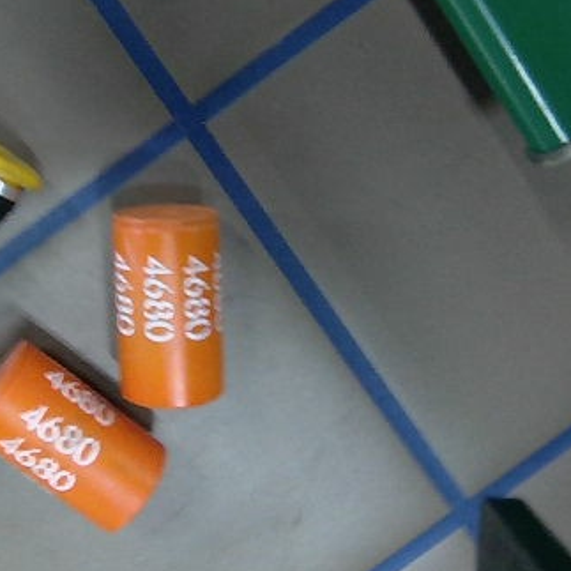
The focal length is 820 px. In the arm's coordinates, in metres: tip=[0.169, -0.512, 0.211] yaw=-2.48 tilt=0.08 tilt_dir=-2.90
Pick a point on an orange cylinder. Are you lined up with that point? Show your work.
Orange cylinder: at (34, 412)
Spot straight below the gripper: (165, 296)
Gap right in the image: about -0.054 m
Gap up in the image: about -0.047 m
Image right, in the arm's axes = (cos(yaw), sin(yaw)) = (cos(-2.48), sin(-2.48)) = (-0.789, -0.614)
Image up, in the arm's axes = (-sin(yaw), cos(yaw)) = (0.614, -0.789)
Move = gap right * image right + gap up * image up = -0.054 * (-0.789, -0.614) + (-0.047) * (0.614, -0.789) = (0.014, 0.070) m
New position = tip + move = (0.169, -0.512) + (0.014, 0.070) = (0.183, -0.442) m
Distance to move = sqrt(0.014^2 + 0.070^2) = 0.071 m
Lined up (within 0.02 m)? 0.071 >= 0.02, so no
